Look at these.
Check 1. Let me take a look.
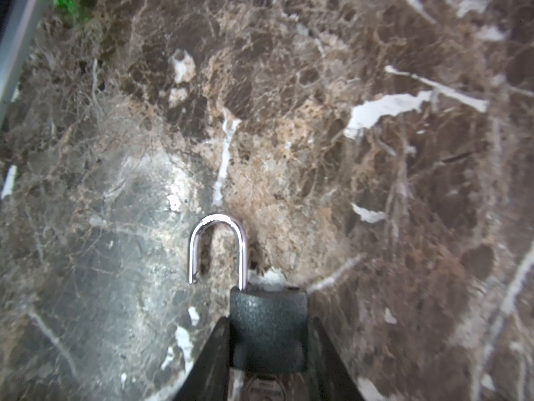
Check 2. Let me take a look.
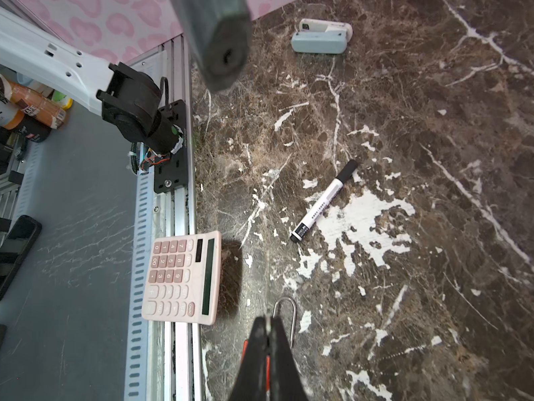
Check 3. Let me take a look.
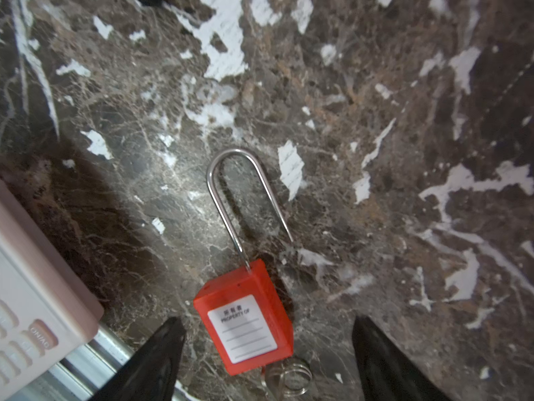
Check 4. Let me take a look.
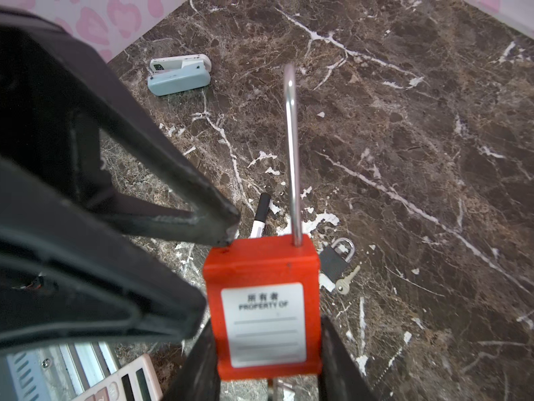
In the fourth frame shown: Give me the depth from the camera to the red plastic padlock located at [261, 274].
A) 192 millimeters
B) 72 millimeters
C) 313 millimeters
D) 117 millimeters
B
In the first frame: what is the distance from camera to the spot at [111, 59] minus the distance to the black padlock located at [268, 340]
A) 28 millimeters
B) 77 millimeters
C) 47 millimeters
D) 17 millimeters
A
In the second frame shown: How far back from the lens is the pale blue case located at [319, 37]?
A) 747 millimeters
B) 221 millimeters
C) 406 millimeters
C
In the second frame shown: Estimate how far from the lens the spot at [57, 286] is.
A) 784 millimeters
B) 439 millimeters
B
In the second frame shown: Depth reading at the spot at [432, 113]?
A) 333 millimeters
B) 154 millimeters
A
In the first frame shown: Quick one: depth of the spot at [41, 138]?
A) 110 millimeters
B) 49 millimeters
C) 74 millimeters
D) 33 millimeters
A
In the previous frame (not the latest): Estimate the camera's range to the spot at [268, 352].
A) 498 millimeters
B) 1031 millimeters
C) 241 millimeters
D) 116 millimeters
D
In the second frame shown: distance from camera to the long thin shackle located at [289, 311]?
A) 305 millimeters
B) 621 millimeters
A
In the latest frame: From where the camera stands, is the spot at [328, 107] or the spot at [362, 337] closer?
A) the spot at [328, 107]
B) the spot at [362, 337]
B
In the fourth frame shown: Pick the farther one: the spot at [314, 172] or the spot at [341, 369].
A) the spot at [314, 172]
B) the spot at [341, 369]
A
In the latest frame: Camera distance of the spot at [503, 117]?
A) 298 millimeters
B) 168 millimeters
A
